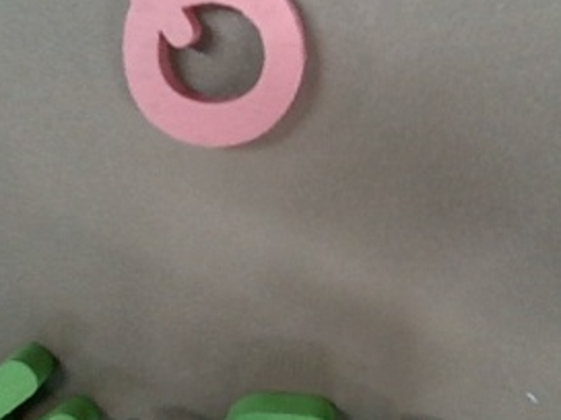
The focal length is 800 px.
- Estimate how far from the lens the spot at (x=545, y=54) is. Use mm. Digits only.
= 138
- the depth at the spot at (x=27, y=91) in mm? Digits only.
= 154
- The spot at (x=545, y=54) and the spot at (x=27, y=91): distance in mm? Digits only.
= 96
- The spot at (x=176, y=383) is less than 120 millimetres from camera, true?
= No.
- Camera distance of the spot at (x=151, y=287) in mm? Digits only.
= 161
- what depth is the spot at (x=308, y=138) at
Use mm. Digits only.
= 148
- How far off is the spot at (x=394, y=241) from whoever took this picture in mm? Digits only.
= 151
